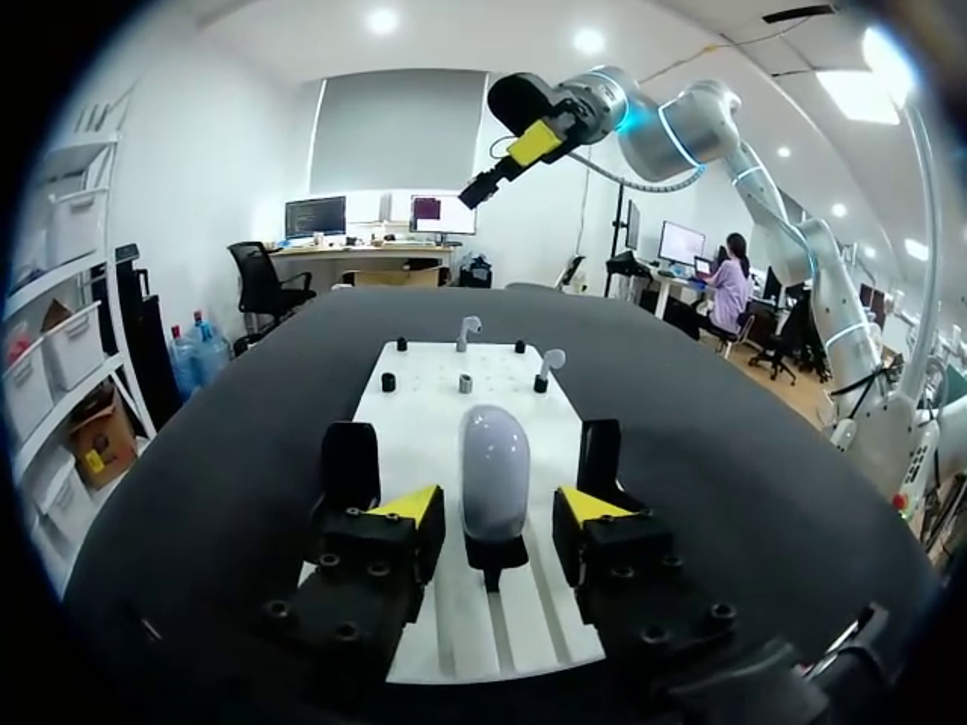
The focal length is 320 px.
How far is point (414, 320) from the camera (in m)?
0.42
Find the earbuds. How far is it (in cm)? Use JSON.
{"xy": [550, 364], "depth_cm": 25.0}
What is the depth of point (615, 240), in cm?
231.3
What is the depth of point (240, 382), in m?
0.23
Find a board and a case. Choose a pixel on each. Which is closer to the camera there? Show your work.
Board: pixel (438, 432), depth ≈ 19.8 cm
Case: pixel (496, 464), depth ≈ 9.8 cm
Depths: 9.8 < 19.8
Answer: case
